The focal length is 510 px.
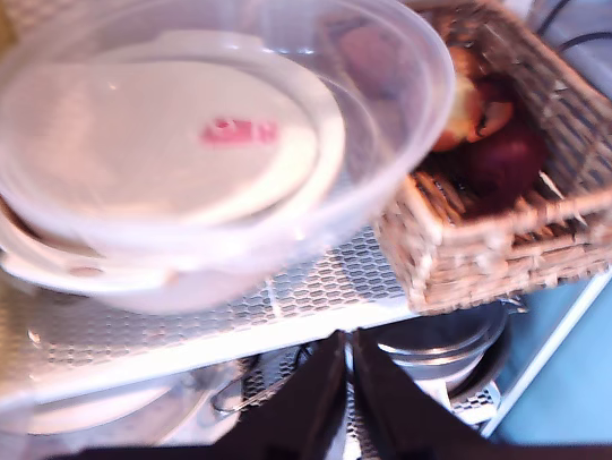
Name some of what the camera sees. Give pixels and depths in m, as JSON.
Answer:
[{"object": "wicker basket", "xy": [527, 171], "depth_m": 0.431}, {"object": "plastic microwave lid", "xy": [205, 125], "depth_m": 0.375}]

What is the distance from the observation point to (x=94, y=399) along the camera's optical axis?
425 millimetres

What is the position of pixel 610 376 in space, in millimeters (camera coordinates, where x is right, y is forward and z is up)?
(354, 577, -171)

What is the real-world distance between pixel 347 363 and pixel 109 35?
44.8cm

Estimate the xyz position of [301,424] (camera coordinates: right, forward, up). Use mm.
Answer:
(-1, 85, -32)

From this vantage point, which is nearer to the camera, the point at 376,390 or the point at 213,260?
the point at 376,390

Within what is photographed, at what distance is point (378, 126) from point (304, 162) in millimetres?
65

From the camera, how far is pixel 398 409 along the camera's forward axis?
88 millimetres

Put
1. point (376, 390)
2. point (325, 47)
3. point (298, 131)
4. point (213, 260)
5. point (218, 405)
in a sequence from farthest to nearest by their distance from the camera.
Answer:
point (218, 405)
point (325, 47)
point (298, 131)
point (213, 260)
point (376, 390)

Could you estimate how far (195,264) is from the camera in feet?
0.946

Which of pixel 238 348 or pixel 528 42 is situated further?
pixel 528 42

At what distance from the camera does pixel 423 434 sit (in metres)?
0.079

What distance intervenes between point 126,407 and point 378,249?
0.816ft

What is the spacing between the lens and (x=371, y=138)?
0.362m

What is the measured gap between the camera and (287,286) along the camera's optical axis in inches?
16.64

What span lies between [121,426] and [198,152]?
295 mm

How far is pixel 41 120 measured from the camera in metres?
0.352

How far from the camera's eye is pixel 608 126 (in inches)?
15.61
